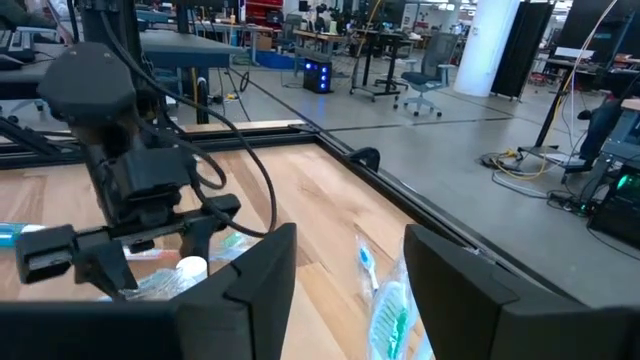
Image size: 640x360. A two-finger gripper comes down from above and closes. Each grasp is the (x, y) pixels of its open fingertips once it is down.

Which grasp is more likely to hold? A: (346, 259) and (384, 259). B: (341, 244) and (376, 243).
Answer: A

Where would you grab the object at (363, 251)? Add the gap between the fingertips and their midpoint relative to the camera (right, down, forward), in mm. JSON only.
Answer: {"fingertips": [[345, 264], [388, 261]], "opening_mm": 57, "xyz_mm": [59, 103, 407]}

